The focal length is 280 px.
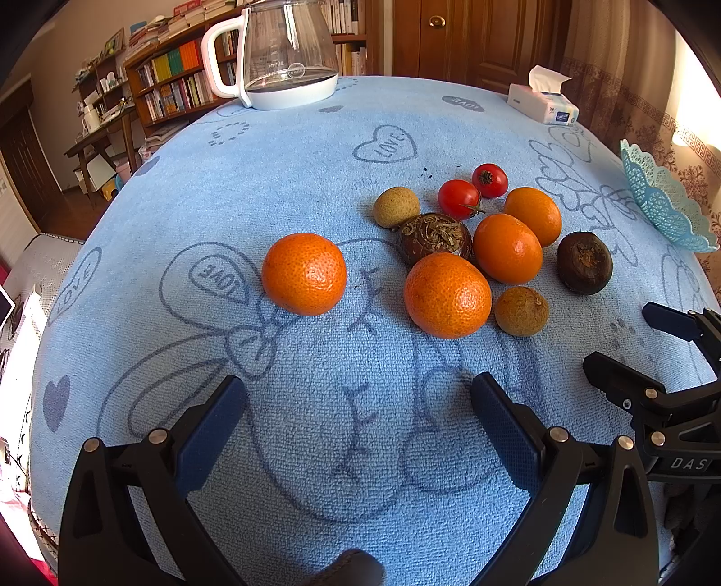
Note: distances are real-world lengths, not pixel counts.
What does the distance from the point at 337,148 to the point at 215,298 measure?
0.577 feet

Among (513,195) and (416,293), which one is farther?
(513,195)

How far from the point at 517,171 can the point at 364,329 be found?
223mm

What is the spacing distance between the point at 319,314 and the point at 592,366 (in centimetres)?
14.7

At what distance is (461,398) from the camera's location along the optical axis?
0.347ft

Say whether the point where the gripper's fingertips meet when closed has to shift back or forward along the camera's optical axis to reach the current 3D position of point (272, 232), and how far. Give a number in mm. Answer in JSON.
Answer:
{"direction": "forward", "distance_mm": 36}

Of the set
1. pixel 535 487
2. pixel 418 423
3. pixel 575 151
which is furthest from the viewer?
pixel 575 151

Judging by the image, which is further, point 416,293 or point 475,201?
point 475,201

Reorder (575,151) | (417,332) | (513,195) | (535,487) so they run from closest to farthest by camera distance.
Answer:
1. (535,487)
2. (417,332)
3. (513,195)
4. (575,151)

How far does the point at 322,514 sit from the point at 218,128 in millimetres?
391

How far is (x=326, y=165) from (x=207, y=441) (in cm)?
21.1

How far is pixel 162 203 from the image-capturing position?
19.0 centimetres

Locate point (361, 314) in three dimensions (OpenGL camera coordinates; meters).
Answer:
(0.002, -0.008, -0.132)

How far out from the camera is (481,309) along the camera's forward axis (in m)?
0.104

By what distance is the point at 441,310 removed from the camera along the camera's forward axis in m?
0.103

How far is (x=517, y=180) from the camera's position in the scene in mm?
208

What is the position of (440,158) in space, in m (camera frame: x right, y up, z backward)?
(0.074, 0.125, -0.220)

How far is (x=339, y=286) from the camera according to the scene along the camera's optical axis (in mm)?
119

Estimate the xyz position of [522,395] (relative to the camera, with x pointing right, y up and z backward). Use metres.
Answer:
(0.074, -0.044, -0.104)

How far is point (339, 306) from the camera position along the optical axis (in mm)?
136

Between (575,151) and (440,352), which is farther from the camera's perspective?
(575,151)

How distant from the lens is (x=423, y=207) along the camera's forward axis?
180 millimetres

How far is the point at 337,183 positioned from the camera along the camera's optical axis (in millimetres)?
196

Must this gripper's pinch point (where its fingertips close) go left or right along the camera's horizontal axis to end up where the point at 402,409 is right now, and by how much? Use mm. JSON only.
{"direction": "right", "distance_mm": 18}

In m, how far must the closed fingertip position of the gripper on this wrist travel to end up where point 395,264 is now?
0.060

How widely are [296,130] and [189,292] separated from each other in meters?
0.213

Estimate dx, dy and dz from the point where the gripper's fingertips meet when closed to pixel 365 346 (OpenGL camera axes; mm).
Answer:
(4, 13, 11)
